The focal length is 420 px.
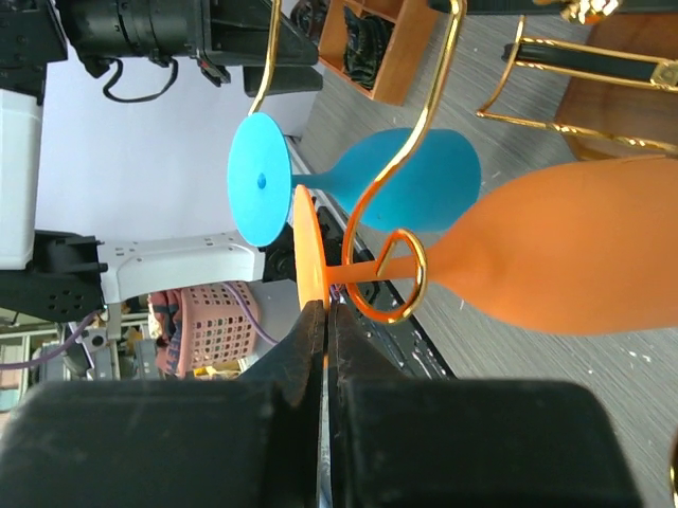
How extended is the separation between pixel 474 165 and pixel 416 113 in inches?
9.05

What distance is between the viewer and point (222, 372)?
0.945 m

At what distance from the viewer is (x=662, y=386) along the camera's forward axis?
11.96 inches

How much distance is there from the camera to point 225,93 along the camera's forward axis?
2.378 ft

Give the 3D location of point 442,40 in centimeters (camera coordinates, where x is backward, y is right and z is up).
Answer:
(-47.6, 12.5, 25.1)

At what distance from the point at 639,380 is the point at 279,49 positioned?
1.220 feet

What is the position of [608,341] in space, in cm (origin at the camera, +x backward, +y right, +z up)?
(-33.4, 22.3, -6.7)

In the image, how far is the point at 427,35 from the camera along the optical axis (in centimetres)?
48.8

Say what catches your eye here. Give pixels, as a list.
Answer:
- gold scroll (387, 277)

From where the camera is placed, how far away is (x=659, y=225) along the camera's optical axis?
14.9 centimetres

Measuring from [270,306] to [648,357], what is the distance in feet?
2.310

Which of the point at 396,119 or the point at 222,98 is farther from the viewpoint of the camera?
the point at 222,98

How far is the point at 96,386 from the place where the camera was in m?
0.034

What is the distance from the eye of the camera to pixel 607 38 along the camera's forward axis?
0.315 metres

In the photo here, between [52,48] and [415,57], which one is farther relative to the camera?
[415,57]

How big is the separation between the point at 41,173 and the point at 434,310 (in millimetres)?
674

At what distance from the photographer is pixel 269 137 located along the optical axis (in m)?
0.220

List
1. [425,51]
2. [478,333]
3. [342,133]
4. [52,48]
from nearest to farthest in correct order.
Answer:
1. [52,48]
2. [478,333]
3. [425,51]
4. [342,133]
